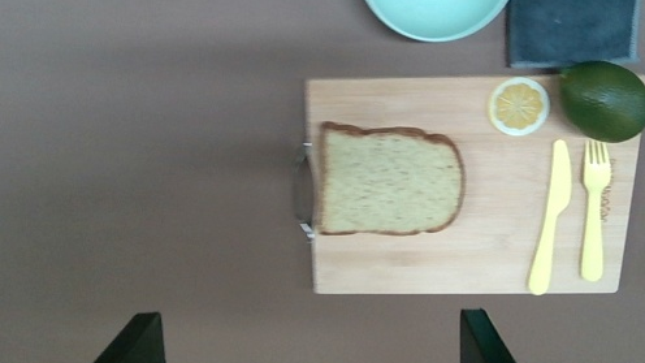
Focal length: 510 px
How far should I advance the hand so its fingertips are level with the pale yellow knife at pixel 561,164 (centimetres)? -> Roughly 33.9 centimetres ahead of the tips.
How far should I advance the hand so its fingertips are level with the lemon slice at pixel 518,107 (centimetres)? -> Roughly 33.0 centimetres ahead of the tips.
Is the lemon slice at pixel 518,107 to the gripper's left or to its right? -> Going by the photo, right.
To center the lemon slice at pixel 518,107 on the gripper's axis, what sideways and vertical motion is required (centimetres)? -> Aligning the claw with the lemon slice at pixel 518,107 in the gripper's frame takes 18.1 centimetres to the right and 4.8 centimetres up.
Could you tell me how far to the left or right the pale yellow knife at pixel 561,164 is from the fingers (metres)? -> For the pale yellow knife at pixel 561,164: 0.230 metres to the right.
